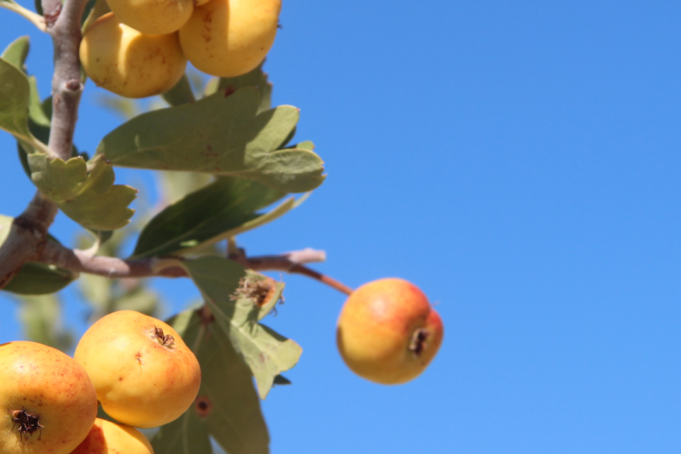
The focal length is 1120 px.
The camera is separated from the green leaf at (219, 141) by 19.7 centimetres.
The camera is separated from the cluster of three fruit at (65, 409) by 15.1 centimetres.
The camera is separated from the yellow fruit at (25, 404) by 14.9 centimetres.
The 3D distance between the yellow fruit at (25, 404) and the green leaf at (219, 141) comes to 6.8 centimetres.
